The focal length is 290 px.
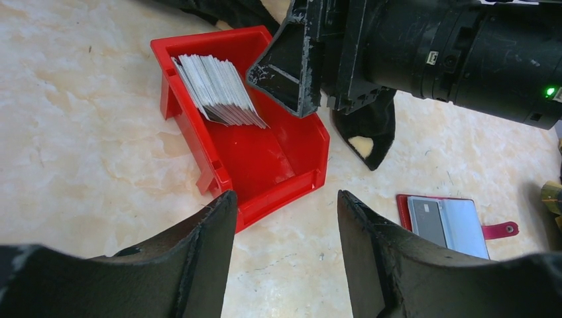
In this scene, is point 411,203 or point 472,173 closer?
point 411,203

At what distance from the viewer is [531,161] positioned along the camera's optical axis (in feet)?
1.89

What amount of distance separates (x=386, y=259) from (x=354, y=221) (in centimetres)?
3.5

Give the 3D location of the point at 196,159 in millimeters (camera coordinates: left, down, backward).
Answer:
(93, 0, -297)

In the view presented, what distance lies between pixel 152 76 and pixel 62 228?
0.17 meters

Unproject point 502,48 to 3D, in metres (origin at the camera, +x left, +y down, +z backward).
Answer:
(-0.105, -0.054, -0.137)

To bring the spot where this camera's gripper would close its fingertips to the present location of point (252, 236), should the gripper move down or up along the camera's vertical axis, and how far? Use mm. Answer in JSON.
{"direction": "down", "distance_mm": 61}

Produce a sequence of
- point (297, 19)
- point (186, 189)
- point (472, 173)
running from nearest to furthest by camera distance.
point (297, 19)
point (186, 189)
point (472, 173)

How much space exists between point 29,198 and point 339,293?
12.02 inches

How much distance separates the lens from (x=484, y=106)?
15.4 cm

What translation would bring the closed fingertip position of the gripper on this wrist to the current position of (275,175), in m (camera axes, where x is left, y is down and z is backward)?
(0.012, 0.000, -0.182)

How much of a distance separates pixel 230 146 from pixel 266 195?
0.09 m

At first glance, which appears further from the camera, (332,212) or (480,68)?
(332,212)

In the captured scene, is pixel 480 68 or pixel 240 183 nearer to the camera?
pixel 480 68

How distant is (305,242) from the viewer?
31.9 centimetres

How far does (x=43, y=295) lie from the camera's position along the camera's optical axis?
1.42 inches

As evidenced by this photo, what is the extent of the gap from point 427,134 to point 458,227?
0.500 ft

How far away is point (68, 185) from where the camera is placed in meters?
0.25

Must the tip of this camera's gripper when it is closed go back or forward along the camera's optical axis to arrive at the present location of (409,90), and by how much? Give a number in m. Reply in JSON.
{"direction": "forward", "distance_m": 0.031}

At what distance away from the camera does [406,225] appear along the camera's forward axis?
14.93 inches

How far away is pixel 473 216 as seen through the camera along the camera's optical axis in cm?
43.0

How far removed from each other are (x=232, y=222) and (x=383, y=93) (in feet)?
0.98

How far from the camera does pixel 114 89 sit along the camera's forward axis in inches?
11.48

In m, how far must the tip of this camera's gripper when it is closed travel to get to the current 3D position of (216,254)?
0.05

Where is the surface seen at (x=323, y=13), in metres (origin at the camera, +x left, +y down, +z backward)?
(-0.022, -0.083, -0.162)

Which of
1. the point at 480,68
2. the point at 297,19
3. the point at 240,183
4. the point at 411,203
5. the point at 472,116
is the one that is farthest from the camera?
the point at 472,116

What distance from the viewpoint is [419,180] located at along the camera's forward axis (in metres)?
0.43
